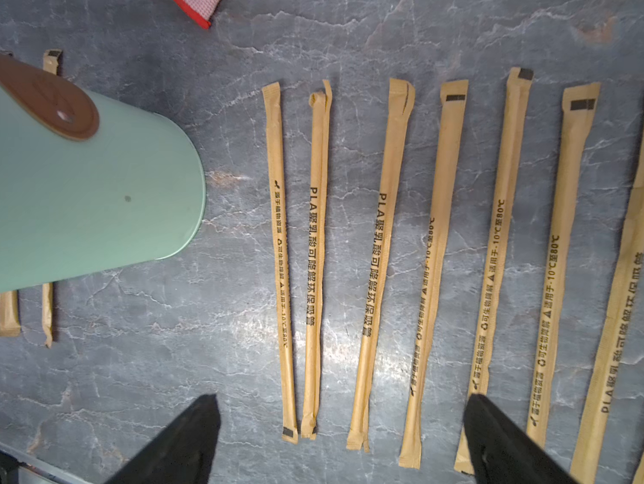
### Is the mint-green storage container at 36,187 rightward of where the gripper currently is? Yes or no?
No.

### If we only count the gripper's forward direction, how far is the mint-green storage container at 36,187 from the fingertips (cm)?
5.1 cm.

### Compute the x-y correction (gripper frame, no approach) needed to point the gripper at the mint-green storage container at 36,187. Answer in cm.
Left 12.3 cm, up 5.7 cm.

